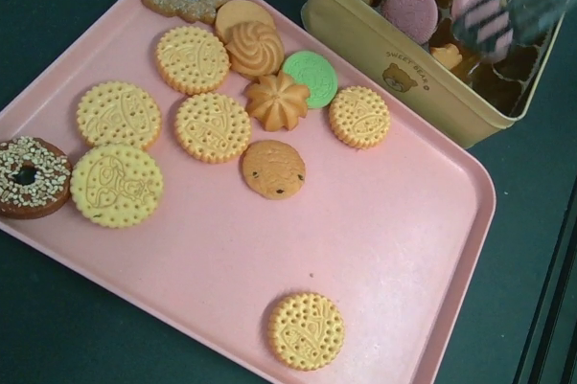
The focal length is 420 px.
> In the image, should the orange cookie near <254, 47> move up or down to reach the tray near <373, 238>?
down
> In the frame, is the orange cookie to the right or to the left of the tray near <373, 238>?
left
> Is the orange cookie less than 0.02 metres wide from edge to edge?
Nope
